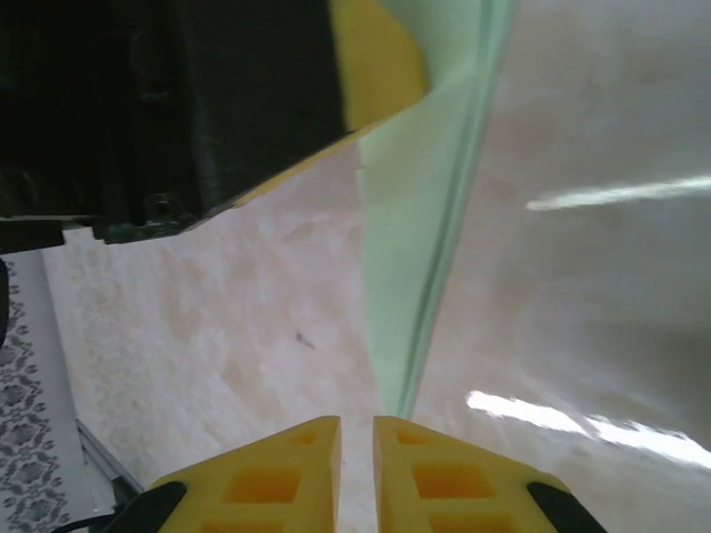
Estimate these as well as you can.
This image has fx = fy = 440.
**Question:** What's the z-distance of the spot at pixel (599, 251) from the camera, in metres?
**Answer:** 0.099 metres or so.

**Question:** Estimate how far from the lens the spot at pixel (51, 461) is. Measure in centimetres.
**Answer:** Around 61.3 centimetres.

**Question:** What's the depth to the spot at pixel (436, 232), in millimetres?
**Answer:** Depth: 130 millimetres.

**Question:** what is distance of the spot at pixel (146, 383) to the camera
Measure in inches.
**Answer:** It's about 14.2 inches away.

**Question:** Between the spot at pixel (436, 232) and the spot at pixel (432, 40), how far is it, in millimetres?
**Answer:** Close to 53 millimetres.

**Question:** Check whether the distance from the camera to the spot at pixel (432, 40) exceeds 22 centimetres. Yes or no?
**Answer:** no

